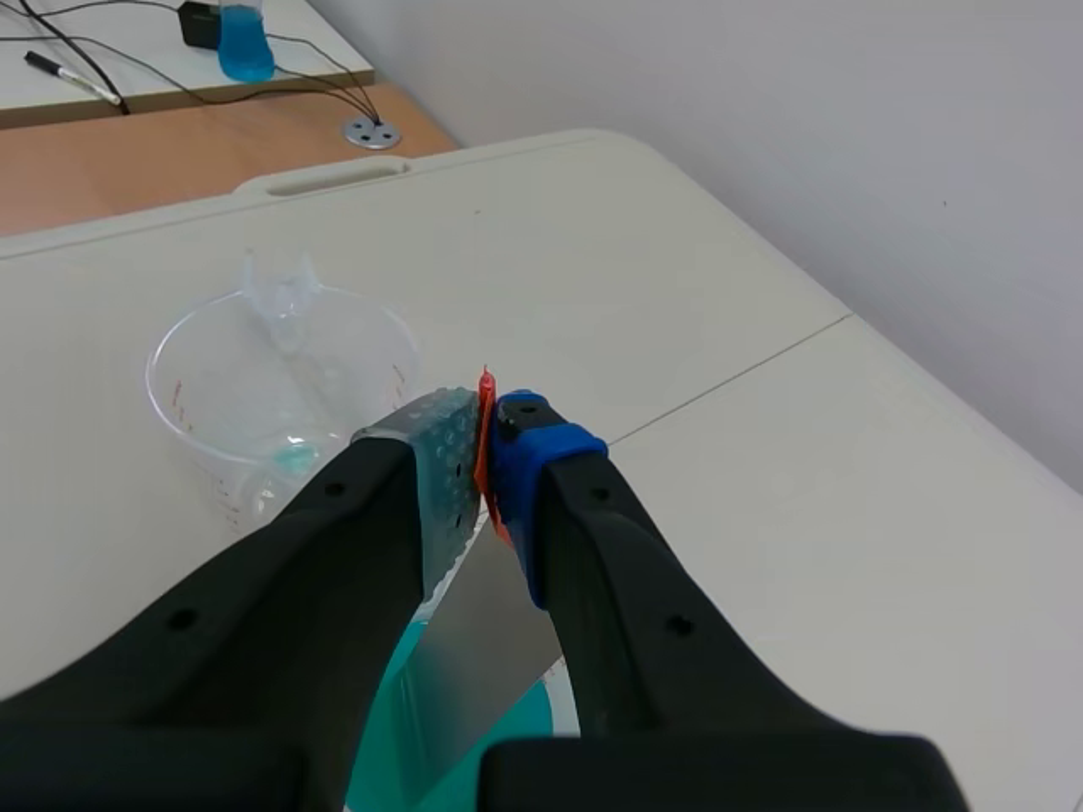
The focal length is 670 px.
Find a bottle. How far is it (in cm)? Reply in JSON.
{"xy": [246, 60], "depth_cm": 88.0}
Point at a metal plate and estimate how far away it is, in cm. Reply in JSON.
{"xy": [362, 134], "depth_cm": 88.3}
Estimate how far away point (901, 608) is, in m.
0.34
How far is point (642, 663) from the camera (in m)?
0.06
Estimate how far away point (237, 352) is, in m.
0.28
